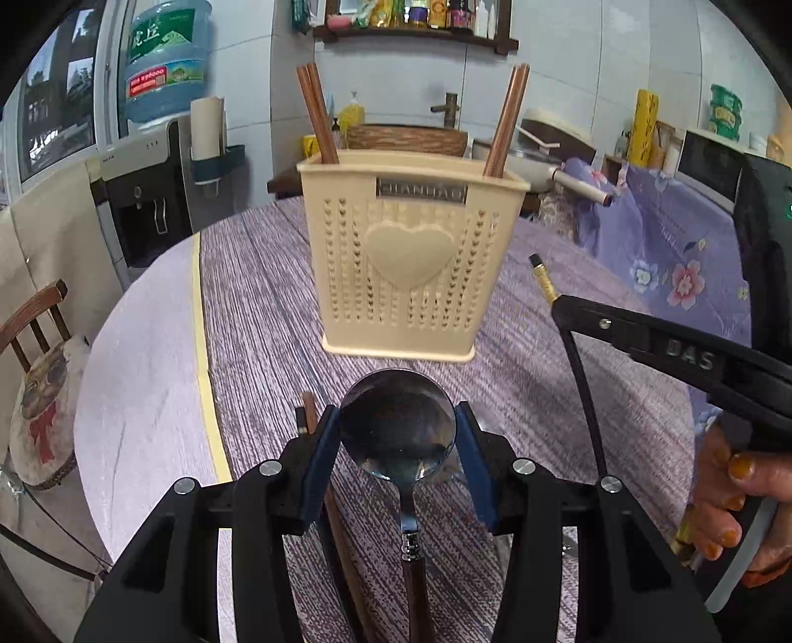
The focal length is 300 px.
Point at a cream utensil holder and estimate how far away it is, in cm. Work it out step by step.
Location: (411, 252)
Edge pixels: (311, 249), (501, 260)
Apparent size = sqrt((501 - 311)^2 + (260 - 249)^2) = 190 px
Actual size: about 12.6 cm
Distance = focal length * actual size / apparent size = 300 * 12.6 / 190 = 19.9 cm
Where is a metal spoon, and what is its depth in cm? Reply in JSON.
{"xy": [397, 428], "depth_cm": 10.7}
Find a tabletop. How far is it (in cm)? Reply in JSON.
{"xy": [268, 317], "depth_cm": 28.4}
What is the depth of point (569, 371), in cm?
25.3
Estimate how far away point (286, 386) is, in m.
0.22
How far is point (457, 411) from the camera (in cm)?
11.1
